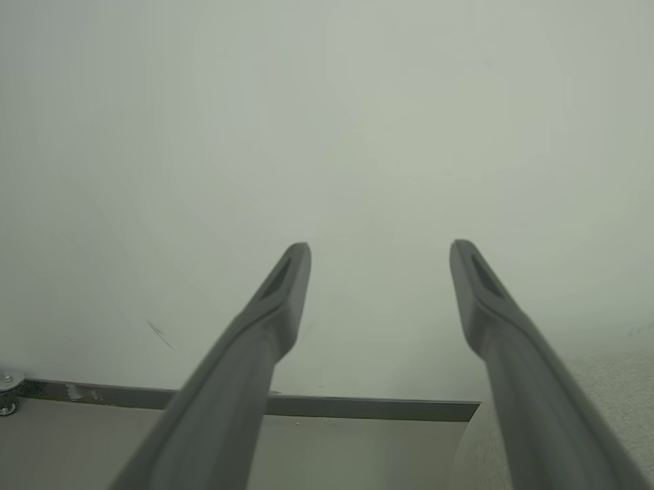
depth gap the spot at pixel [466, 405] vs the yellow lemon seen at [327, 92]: Not found
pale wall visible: Yes
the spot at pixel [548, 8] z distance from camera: 413 mm
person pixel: Not visible
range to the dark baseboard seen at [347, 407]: 697 mm
